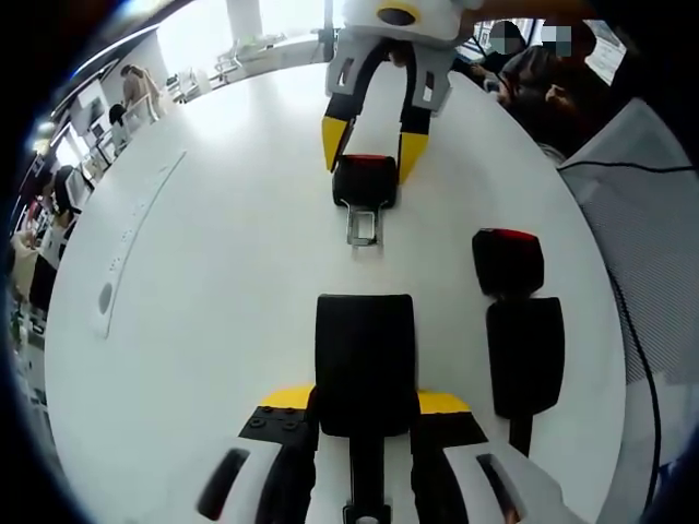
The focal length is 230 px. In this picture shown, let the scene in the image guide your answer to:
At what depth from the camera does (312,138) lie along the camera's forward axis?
21.8 cm

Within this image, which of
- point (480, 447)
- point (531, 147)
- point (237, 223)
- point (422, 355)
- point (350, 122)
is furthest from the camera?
point (531, 147)

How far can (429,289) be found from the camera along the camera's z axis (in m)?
0.144

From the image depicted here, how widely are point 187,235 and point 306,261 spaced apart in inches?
5.08

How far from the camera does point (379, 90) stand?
0.928 feet

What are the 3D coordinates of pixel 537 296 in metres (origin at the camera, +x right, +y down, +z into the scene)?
(0.137, 0.013, 0.141)

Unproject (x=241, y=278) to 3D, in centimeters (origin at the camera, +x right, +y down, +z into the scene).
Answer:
(-8.5, -0.1, 14.8)

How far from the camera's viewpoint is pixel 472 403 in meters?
0.113

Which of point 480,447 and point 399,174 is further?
point 399,174

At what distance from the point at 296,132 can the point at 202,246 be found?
0.170 m

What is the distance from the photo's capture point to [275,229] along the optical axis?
0.542 ft

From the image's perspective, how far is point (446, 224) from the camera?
0.544 ft

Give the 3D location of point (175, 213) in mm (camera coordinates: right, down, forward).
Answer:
(-201, -72, 182)

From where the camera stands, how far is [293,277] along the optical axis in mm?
148

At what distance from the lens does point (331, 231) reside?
0.163 m

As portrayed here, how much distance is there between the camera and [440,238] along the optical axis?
0.526ft

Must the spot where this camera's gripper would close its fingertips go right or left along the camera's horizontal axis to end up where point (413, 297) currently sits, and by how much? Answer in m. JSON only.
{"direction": "right", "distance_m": 0.029}

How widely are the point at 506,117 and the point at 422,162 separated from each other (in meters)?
0.268

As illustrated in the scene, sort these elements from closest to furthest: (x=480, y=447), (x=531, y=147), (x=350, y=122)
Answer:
1. (x=480, y=447)
2. (x=350, y=122)
3. (x=531, y=147)

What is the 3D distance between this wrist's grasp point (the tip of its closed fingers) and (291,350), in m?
0.050

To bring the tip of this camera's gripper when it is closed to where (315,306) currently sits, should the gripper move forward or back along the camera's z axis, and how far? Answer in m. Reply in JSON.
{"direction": "forward", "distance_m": 0.025}

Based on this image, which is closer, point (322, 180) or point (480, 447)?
point (480, 447)

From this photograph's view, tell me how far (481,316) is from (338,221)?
0.121 metres

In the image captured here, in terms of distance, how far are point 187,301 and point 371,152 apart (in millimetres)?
212

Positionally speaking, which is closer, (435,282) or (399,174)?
(435,282)

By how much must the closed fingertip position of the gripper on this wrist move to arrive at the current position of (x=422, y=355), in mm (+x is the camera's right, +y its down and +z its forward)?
(32, -14, 12)

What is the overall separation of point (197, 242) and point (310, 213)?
106mm
